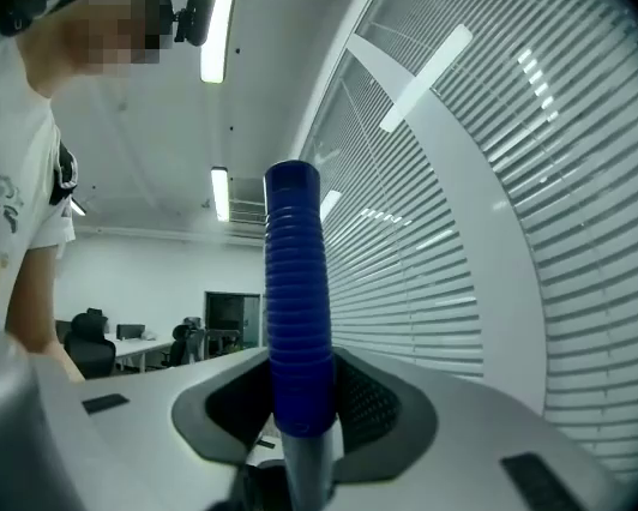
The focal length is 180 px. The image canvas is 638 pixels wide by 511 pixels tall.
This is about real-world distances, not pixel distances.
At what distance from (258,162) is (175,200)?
2077mm

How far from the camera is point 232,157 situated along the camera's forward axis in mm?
2697

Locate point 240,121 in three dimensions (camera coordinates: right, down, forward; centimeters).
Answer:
(-112.4, -198.3, 216.0)

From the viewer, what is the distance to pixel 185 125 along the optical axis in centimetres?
190.8

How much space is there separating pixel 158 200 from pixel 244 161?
2204mm

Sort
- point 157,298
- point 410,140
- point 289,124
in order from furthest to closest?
1. point 157,298
2. point 289,124
3. point 410,140

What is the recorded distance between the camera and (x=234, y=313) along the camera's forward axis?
3.83m

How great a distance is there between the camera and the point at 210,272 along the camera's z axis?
3.66 meters

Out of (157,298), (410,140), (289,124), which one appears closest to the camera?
(410,140)

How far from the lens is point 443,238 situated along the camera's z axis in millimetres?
305

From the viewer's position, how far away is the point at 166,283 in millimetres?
3170

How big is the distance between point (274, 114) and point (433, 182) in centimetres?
277.6

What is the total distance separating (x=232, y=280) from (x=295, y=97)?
369.7cm

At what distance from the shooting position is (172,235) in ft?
10.70

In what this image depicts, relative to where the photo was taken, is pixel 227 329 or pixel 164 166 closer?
pixel 164 166

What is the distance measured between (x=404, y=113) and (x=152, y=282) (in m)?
4.78

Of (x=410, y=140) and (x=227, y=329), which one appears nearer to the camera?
(x=410, y=140)

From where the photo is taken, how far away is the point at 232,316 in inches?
149.33

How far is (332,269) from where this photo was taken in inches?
28.76

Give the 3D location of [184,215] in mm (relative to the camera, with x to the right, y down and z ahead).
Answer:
(-3135, -957, 3527)

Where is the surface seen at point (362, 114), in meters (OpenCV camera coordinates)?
(0.171, -0.526, 0.572)

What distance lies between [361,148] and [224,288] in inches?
158.86

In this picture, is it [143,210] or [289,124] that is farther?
[143,210]
